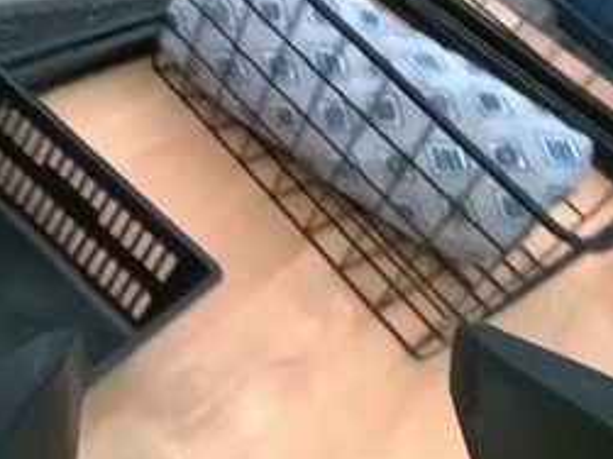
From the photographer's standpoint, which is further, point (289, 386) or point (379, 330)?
point (379, 330)

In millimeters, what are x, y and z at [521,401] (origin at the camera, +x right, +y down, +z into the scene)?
(23, 19, 92)

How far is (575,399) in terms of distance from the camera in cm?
8.4

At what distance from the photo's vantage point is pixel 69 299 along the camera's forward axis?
331 millimetres

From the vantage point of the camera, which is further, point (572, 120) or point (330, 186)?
point (572, 120)

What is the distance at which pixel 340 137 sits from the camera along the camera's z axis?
1.444 ft

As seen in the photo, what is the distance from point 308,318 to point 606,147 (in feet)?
1.237

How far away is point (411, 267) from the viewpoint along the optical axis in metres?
0.463

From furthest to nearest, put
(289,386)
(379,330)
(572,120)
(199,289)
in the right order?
(572,120)
(379,330)
(289,386)
(199,289)

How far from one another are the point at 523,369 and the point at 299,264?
330 mm

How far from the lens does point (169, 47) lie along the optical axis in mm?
452

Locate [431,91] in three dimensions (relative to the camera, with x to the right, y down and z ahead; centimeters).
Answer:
(6.4, -7.4, 43.3)

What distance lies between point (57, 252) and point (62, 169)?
3.8 cm

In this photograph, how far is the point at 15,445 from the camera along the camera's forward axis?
7.4 centimetres

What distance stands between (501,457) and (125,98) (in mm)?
386

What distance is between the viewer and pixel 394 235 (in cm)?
47.5

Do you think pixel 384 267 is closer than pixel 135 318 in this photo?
No

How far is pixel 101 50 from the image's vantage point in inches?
17.22

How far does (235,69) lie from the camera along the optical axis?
1.448ft

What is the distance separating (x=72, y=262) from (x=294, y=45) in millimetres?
178

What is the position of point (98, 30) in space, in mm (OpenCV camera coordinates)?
(-122, -117, 449)

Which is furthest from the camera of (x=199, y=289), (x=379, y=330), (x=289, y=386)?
(x=379, y=330)

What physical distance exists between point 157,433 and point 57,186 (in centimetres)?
11.3
